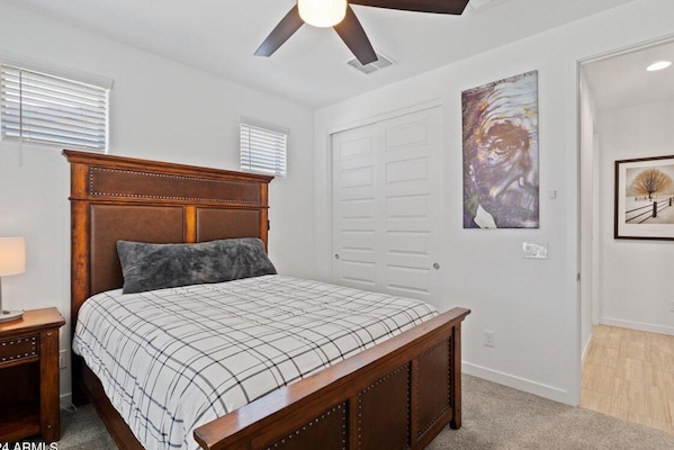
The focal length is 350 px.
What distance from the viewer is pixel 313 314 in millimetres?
1871

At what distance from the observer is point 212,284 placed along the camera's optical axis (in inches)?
109

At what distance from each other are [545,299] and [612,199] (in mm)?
2544

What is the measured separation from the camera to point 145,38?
2745mm

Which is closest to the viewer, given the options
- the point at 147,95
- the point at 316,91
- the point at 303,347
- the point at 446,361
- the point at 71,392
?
the point at 303,347

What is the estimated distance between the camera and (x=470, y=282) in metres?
3.05

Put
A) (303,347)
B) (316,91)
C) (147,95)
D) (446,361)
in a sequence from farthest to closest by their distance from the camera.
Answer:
(316,91), (147,95), (446,361), (303,347)

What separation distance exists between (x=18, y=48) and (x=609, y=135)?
5749 mm

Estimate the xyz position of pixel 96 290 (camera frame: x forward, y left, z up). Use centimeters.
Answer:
(256, 176, -48)

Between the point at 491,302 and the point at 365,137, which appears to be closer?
the point at 491,302

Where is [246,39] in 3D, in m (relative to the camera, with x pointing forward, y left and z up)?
(2.77, 0.71, 1.45)

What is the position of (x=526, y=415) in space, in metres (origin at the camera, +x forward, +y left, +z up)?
(2.35, -1.27, -1.28)

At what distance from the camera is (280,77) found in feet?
11.4

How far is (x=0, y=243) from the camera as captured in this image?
6.57 feet

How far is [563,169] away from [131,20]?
3273 millimetres

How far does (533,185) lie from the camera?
106 inches

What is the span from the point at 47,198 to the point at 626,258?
18.8 ft

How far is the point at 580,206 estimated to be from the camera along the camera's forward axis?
8.31 feet

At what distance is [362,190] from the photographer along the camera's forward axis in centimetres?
392

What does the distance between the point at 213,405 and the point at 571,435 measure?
219 cm

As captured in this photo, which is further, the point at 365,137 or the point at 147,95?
the point at 365,137

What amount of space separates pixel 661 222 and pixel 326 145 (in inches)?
152

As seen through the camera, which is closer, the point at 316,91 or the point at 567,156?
the point at 567,156
